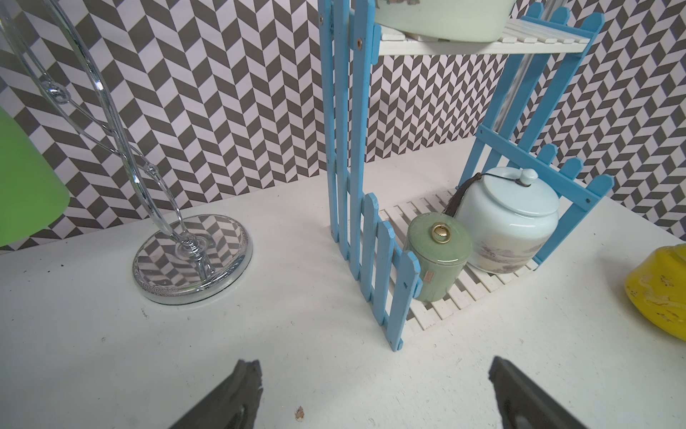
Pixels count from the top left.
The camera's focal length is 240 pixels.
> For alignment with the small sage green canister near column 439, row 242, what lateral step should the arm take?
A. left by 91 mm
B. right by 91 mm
B
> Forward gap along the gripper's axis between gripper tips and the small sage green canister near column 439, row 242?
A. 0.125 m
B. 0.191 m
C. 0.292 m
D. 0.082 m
B
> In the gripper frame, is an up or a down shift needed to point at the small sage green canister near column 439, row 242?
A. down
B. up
A
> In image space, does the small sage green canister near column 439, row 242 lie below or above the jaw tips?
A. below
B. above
B
